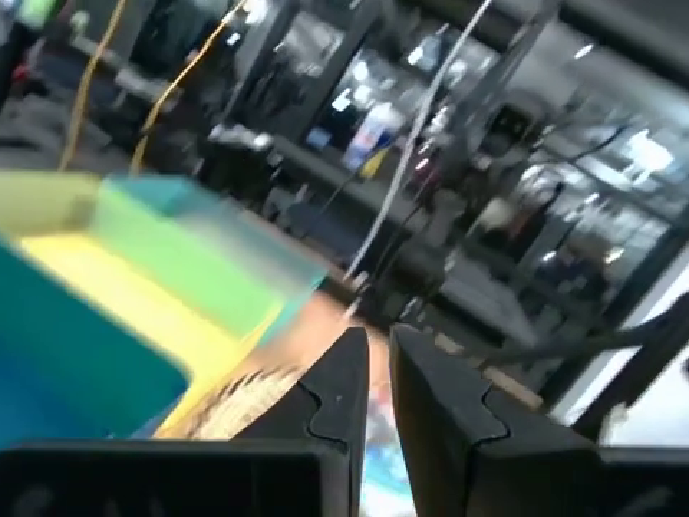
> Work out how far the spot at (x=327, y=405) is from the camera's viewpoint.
65 millimeters from the camera.
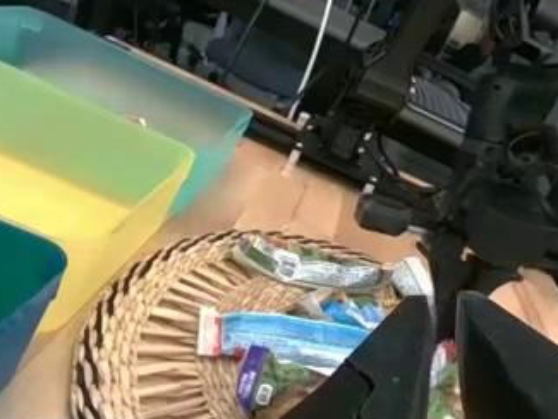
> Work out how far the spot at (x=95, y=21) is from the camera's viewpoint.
2022 millimeters from the camera.
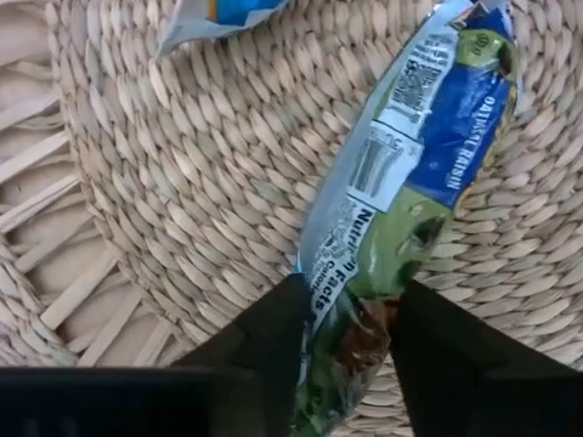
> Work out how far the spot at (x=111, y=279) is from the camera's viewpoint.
127 millimeters from the camera.
